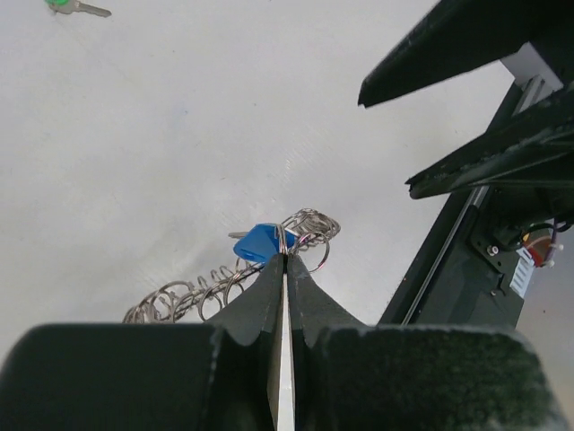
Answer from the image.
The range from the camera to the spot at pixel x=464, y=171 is 13 centimeters.
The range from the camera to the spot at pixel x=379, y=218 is 42 centimeters.
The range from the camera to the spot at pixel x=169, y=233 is 32 centimeters.
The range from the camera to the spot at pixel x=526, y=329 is 46 centimeters.
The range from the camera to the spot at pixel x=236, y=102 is 39 centimeters.
